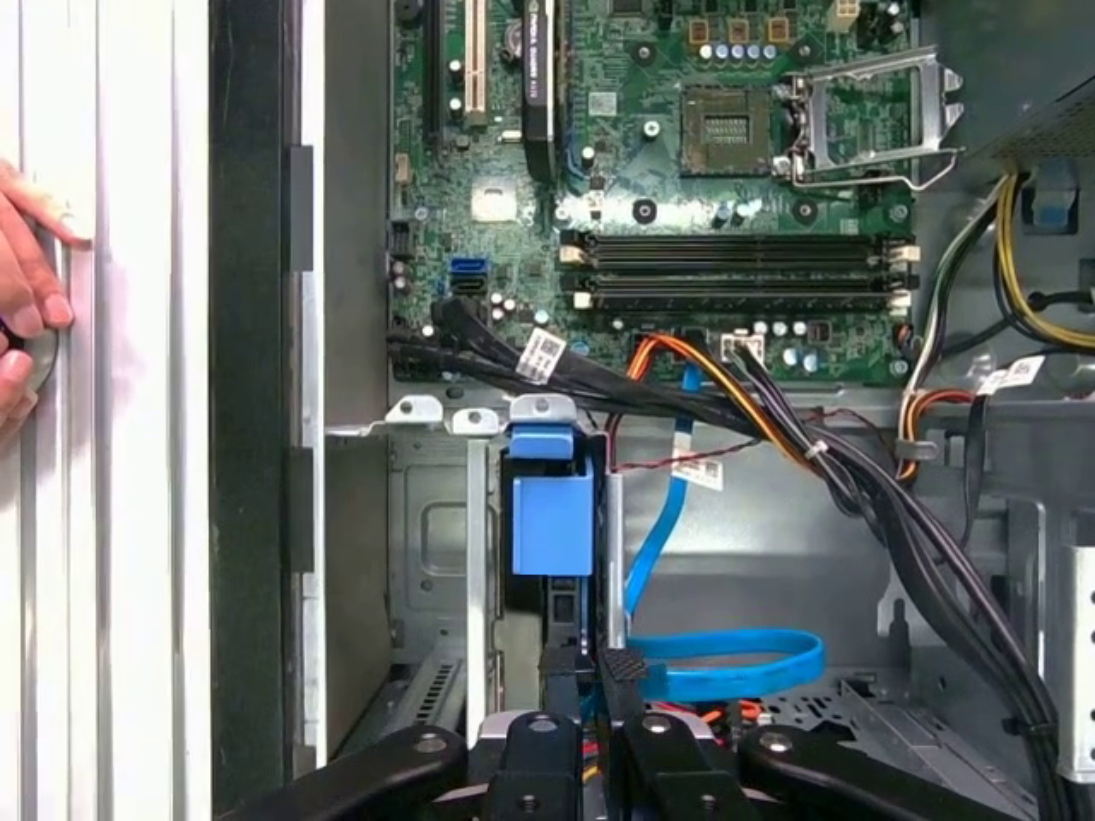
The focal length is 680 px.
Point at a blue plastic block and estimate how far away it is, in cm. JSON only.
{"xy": [553, 505], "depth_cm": 18.1}
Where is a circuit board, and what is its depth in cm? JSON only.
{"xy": [674, 129], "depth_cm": 32.1}
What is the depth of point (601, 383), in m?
0.25
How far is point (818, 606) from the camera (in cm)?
33.6
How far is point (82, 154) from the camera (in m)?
0.35
